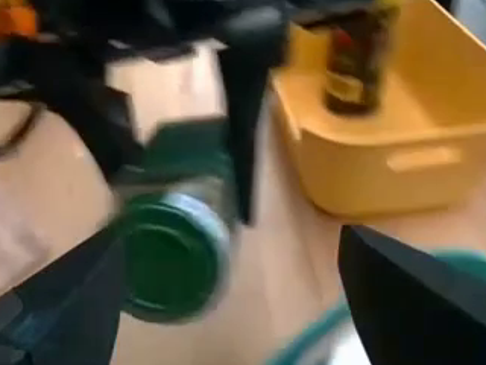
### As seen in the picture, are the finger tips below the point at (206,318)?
No.

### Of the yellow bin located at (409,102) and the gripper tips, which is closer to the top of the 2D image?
The yellow bin located at (409,102) is closer to the top edge than the gripper tips.

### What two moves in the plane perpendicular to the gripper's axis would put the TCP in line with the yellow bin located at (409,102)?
It's 19 cm right and 4 cm down in the gripper's frame.

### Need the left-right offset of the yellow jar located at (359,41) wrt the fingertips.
From here, 13 cm right.

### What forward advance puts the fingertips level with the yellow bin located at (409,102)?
33 cm or so.

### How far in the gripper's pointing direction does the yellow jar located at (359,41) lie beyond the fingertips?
Approximately 30 cm.

